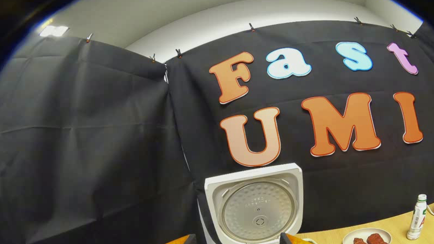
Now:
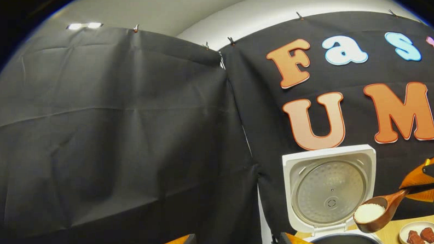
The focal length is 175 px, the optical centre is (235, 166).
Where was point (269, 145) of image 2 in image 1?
[207, 162]
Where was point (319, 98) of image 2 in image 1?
[256, 114]
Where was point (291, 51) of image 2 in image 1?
[234, 65]
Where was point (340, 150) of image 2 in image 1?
[264, 171]
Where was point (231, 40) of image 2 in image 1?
[178, 52]
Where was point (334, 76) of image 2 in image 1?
[273, 90]
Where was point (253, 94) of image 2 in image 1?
[191, 109]
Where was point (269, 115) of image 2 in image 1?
[207, 131]
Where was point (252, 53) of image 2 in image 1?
[196, 66]
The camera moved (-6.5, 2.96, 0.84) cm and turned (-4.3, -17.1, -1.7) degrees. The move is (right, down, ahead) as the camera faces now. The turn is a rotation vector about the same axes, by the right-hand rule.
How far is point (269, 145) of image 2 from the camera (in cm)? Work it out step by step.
Same point in image 1: (207, 162)
Lens distortion: small
Without the rotation = (207, 162) rotated by (4.3, 17.1, 1.7) degrees = (260, 149)
Disparity in x = 260 - 269 = -9 px, too small to triangulate
Depth by eye ≈ 101.2 cm
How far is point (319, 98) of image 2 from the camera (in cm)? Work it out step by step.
Same point in image 1: (256, 114)
Lens distortion: too large to triangulate
Depth by eye ≈ 74.5 cm
